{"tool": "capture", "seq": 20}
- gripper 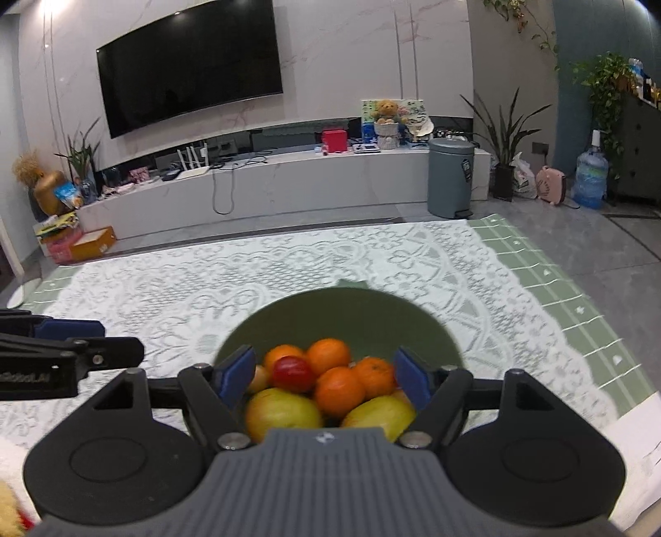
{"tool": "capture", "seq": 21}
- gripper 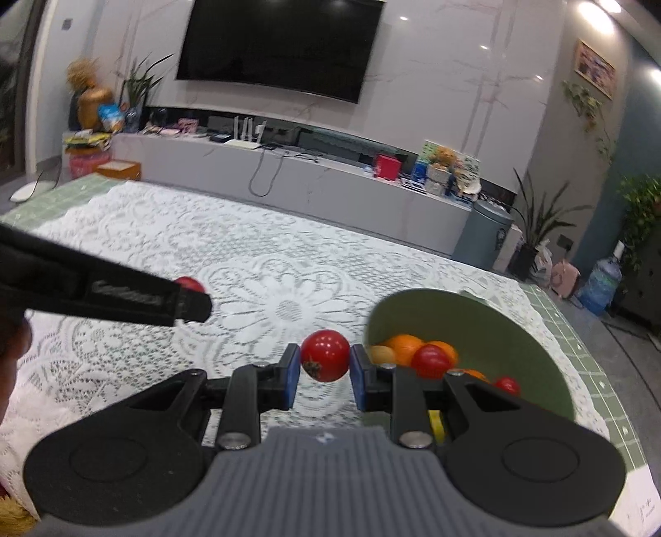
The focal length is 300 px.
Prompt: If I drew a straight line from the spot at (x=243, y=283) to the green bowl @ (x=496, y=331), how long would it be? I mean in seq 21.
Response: Estimated: 0.29 metres.

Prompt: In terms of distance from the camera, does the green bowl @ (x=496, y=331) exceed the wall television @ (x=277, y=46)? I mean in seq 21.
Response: No

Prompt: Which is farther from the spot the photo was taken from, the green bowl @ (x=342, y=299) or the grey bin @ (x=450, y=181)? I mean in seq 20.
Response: It would be the grey bin.

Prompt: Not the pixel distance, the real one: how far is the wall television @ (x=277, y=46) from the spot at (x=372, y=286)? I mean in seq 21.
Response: 1.73 metres or so.

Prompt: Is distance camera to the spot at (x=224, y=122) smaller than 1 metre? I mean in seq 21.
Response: No

